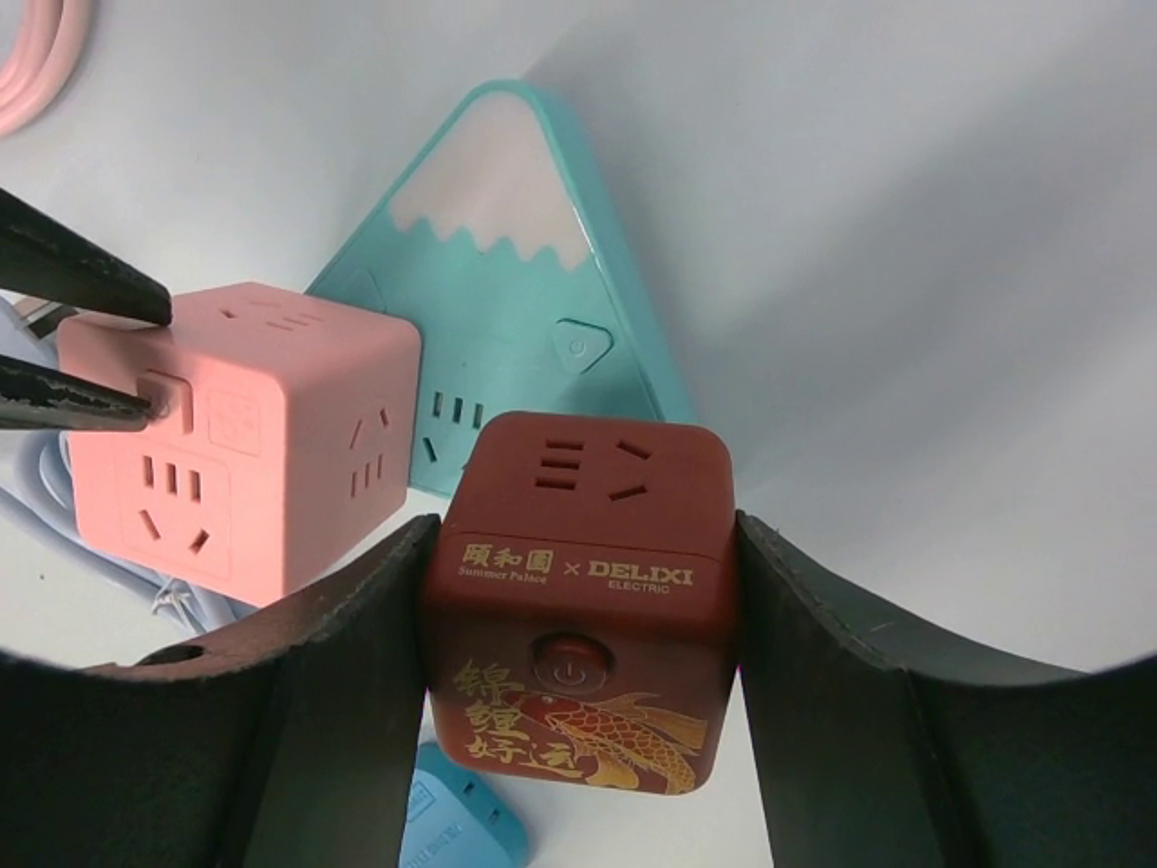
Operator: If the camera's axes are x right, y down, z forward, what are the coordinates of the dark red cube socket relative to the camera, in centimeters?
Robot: -0.2, 2.4, 12.1
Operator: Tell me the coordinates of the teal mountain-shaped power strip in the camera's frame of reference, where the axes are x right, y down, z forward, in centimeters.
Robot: -2.5, -5.5, 19.0
